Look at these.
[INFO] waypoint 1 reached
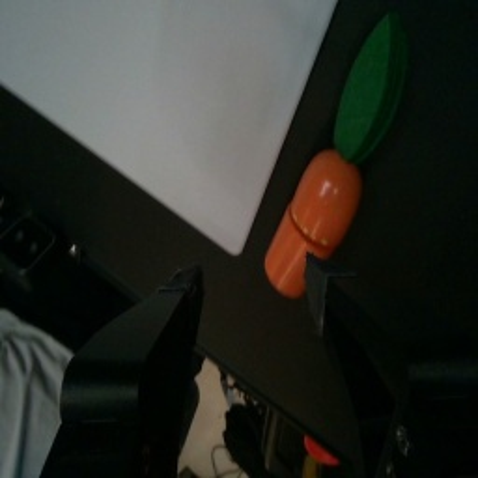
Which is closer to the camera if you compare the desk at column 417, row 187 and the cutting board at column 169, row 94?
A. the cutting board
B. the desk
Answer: B
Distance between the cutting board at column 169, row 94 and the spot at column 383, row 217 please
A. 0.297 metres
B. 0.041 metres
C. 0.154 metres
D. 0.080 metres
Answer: C
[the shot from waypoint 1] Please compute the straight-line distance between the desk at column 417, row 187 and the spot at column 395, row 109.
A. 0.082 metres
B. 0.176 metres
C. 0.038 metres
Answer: C
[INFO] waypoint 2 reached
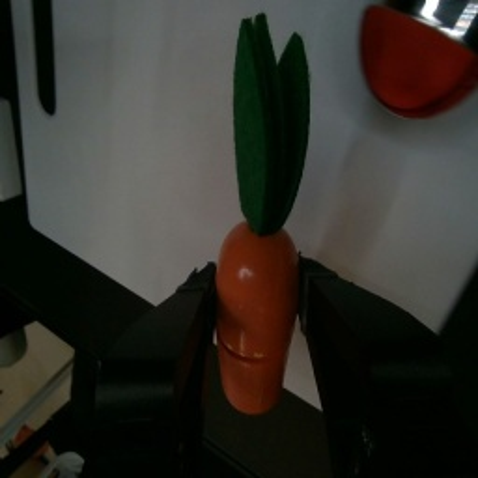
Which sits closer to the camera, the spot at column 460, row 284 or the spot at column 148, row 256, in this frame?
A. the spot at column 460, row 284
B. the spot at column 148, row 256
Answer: A
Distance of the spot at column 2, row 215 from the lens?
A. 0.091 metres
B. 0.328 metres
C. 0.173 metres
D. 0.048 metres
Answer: B
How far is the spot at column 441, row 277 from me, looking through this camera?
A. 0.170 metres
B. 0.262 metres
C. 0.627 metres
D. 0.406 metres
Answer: A
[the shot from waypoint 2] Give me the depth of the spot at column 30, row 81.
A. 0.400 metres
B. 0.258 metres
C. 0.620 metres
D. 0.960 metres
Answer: B
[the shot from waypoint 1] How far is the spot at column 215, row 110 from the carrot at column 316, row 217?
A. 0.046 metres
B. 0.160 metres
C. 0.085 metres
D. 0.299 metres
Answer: C
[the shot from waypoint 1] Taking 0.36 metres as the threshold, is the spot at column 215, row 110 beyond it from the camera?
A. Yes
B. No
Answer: B
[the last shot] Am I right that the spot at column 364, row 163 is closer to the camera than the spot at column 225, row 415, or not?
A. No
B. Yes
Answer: B
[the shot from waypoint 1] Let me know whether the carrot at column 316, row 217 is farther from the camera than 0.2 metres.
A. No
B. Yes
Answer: A
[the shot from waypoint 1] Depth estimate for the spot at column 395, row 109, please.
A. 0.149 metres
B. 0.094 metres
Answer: A
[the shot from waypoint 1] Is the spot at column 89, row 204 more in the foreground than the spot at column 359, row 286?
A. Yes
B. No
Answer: B
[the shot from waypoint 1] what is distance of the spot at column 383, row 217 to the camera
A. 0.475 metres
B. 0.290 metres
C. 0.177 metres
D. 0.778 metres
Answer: C
